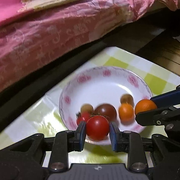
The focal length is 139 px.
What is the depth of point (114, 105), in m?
0.283
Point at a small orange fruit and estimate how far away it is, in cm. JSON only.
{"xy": [126, 111], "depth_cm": 24.2}
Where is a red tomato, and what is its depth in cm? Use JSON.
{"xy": [97, 127], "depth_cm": 14.3}
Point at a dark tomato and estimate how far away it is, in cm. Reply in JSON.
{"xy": [105, 110], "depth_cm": 23.2}
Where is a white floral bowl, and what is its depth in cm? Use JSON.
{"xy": [108, 82], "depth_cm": 31.7}
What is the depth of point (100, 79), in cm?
31.9
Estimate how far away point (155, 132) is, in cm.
24.3
